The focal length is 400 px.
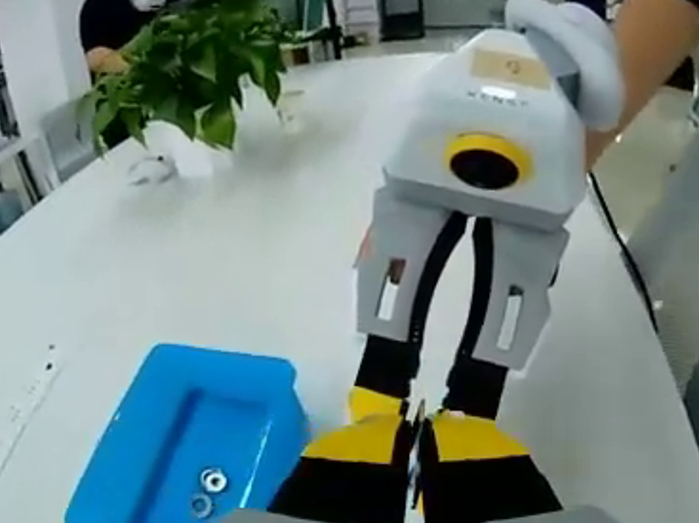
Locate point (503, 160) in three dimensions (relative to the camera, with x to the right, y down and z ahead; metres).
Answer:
(0.047, -0.031, 0.114)

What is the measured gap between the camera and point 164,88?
0.527 metres

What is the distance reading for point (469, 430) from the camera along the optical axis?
0.100 meters

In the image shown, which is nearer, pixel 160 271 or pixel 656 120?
pixel 160 271

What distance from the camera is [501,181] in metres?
0.124

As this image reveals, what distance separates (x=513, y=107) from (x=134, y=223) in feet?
2.075

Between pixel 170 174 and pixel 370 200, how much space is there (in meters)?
0.449

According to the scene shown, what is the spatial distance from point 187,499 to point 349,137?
65.9 centimetres

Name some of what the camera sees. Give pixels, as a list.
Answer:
- tweezers (414,474)

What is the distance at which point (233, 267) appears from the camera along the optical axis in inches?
17.69

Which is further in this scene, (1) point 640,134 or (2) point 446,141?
(1) point 640,134

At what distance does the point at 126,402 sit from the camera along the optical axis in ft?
0.798

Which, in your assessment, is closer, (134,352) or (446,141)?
(446,141)

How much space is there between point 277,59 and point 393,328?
0.563m

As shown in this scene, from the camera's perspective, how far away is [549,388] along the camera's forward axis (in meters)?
0.256

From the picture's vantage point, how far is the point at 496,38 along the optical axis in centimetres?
11.6

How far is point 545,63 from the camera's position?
11.2 centimetres

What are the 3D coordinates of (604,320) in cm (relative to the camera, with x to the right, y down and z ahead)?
(21.5, 5.4, 29.2)
